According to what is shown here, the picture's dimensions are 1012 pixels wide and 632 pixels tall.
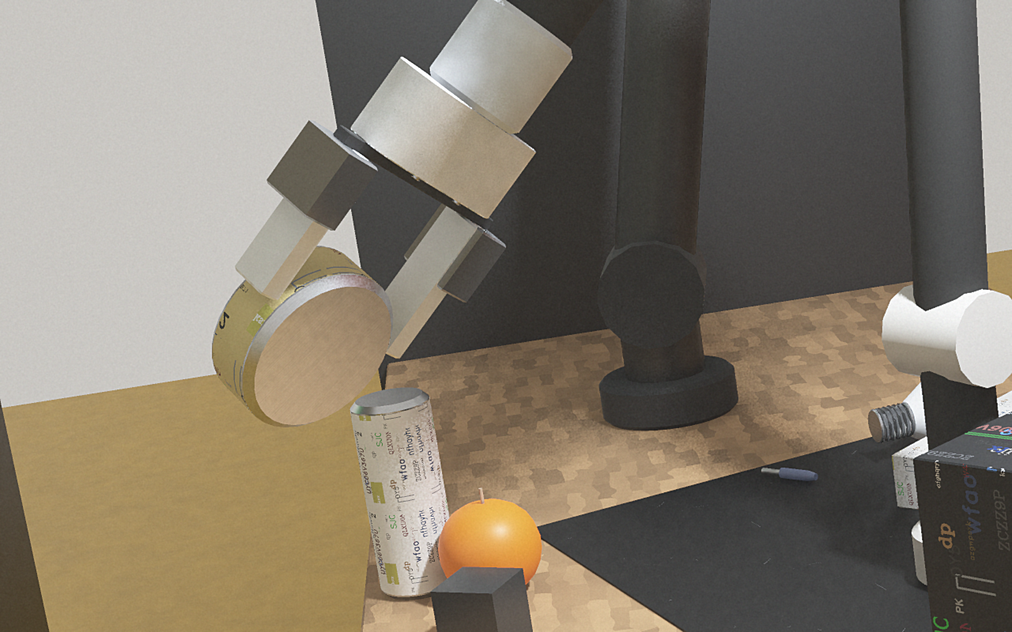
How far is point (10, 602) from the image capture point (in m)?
2.592

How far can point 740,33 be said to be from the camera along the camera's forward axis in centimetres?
197.2

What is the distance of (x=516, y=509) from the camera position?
1291mm

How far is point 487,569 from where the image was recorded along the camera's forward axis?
4.019ft

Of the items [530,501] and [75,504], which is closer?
[530,501]

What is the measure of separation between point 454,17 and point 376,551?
2.558 feet

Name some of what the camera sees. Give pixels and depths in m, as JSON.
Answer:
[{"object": "can", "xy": [303, 341], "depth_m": 0.922}]

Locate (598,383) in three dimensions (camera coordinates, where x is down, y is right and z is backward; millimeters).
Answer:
(62, 84, -1813)

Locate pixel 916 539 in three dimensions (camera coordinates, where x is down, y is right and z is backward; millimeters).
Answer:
(133, 245, -1190)

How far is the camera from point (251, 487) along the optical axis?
179.10 inches

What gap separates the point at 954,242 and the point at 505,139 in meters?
0.333

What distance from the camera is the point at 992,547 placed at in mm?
907

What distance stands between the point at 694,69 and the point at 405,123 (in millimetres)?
732

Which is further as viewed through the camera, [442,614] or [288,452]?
[288,452]

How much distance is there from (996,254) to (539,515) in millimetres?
4543

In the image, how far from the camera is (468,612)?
119.3cm

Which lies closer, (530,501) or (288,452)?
(530,501)

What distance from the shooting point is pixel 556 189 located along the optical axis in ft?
6.549
